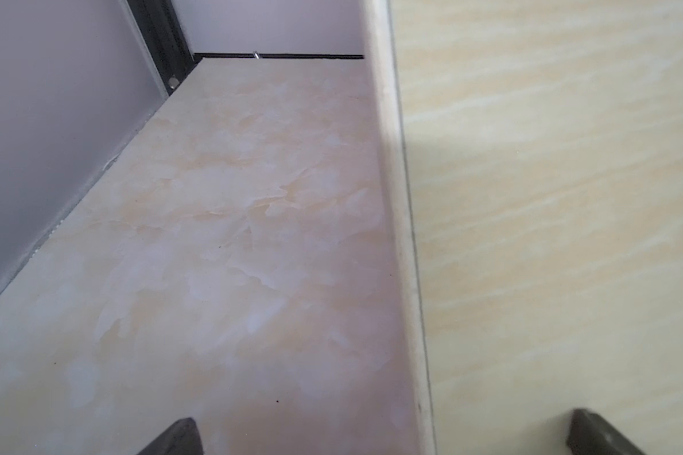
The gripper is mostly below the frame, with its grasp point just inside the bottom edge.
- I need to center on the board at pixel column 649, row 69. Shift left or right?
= right
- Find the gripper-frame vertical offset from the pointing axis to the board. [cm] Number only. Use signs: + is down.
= -8.0
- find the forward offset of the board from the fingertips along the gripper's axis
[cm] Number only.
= 0.9
